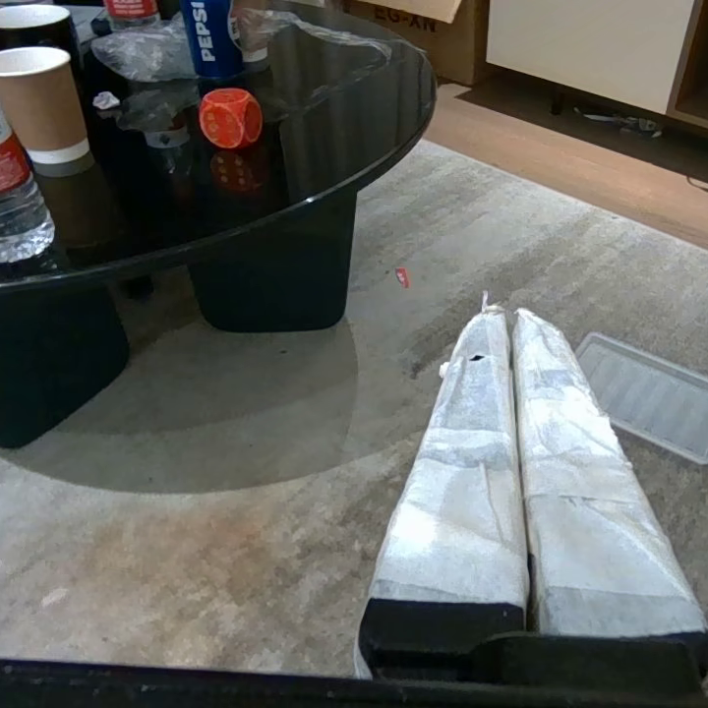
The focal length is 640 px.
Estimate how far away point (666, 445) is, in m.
0.966
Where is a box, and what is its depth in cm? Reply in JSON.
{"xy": [452, 47], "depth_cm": 203.5}
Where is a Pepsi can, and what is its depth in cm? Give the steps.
Pixel: (216, 47)
Edge pixels: (188, 42), (237, 33)
Size in pixels = sqrt((237 - 188)^2 + (42 - 33)^2) = 50 px
Physical size ≈ 6.2 cm
Depth = focal length * physical size / size in pixels = 640 * 6.2 / 50 = 79.4 cm
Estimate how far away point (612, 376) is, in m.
1.079
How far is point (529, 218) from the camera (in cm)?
146.3
